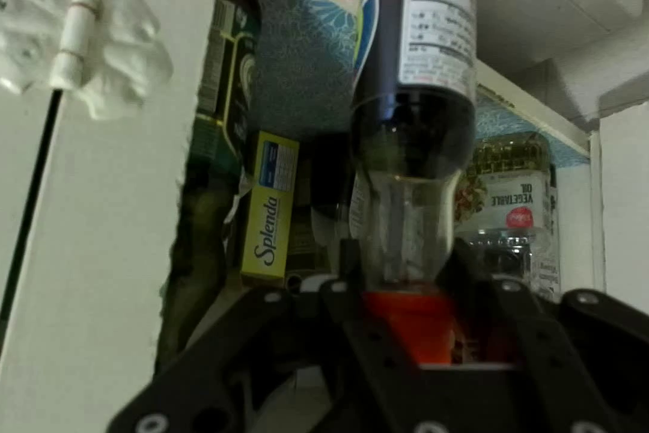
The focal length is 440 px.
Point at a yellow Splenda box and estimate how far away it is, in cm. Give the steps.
Position in the image: (270, 203)
Opposite edges: (261, 278), (278, 136)
Size in pixels = √((278 − 261)² + (278 − 136)²) = 143 px
Real size ≈ 14.7 cm
Depth = focal length × real size ÷ size in pixels = 440 × 14.7 ÷ 143 = 45.2 cm
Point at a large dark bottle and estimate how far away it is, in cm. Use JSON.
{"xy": [414, 89], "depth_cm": 14.5}
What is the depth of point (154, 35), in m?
0.16
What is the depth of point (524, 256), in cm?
39.1
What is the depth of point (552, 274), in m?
0.44
